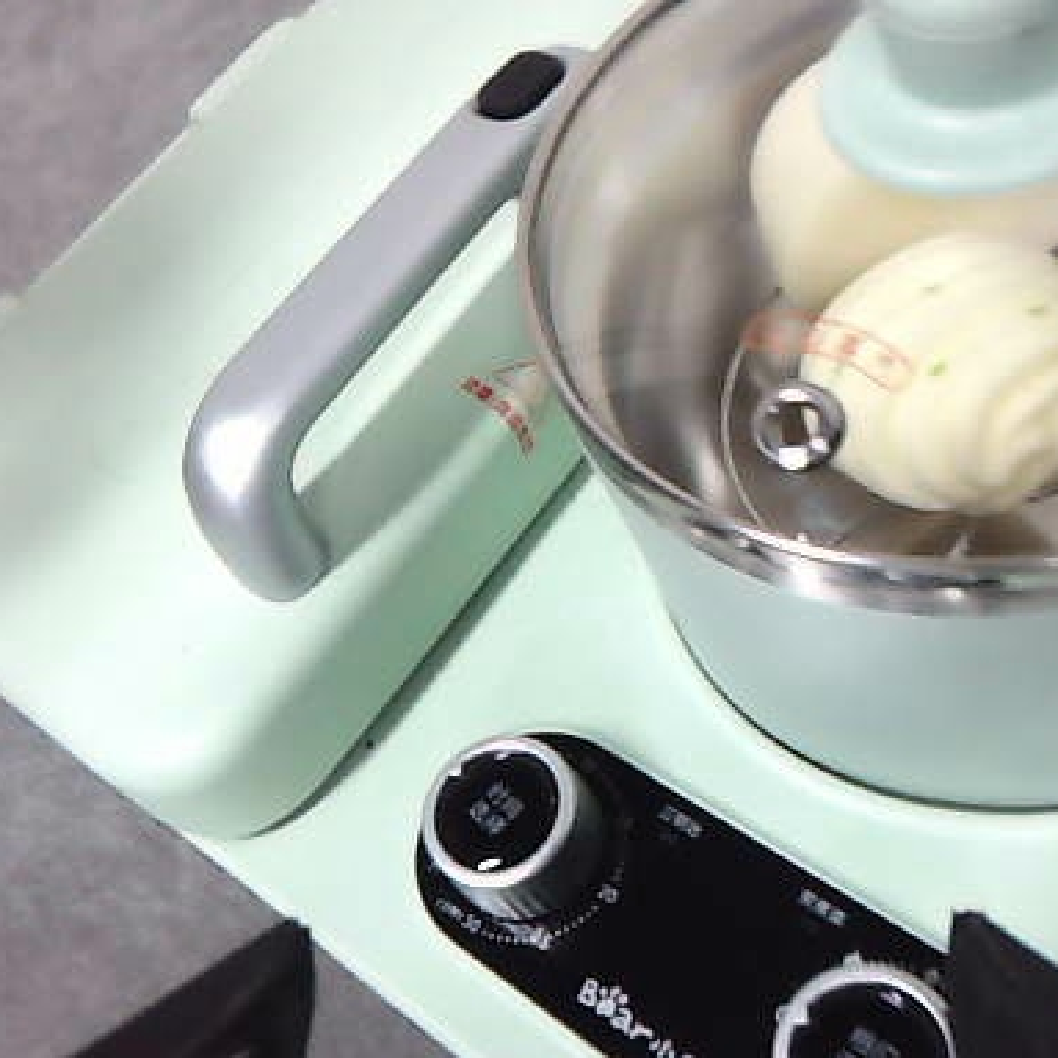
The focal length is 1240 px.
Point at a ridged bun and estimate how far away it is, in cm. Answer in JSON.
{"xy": [965, 363], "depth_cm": 21.6}
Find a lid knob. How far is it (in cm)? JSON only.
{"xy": [976, 84], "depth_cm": 17.6}
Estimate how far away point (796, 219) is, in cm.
24.5
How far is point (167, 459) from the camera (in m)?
0.298
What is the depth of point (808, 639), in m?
0.201
